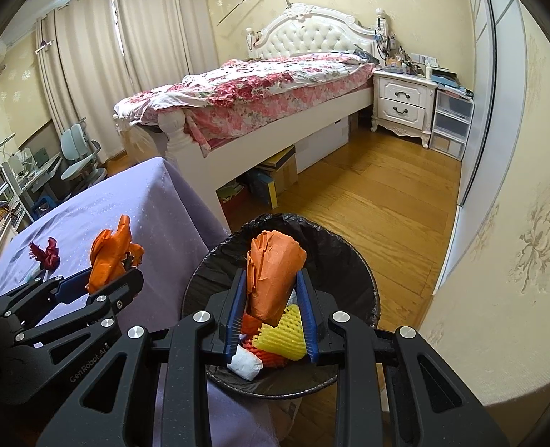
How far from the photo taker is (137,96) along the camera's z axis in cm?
146.9

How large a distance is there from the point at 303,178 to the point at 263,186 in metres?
0.320

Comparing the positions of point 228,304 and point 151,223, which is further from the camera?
point 151,223

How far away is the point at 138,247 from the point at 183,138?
603 millimetres

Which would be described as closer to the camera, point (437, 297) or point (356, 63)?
point (437, 297)

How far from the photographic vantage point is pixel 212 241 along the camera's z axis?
463mm

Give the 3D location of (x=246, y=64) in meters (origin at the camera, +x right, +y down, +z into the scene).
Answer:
(-0.284, -1.570, 1.762)

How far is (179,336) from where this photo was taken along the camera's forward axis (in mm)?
64

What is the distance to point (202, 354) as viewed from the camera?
0.062 meters

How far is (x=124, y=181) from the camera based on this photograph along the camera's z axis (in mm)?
309

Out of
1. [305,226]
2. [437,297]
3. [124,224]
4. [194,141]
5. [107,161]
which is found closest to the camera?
[124,224]

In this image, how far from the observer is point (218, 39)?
2386mm

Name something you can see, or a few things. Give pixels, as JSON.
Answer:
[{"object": "wall", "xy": [504, 240]}]

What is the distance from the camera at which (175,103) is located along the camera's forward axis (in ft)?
1.772

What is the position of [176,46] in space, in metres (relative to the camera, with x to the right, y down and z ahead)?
(-1.334, -2.387, 2.032)

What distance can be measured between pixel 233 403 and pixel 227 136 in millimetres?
804

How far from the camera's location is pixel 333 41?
1586 millimetres

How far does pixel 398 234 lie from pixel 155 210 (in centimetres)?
94.7
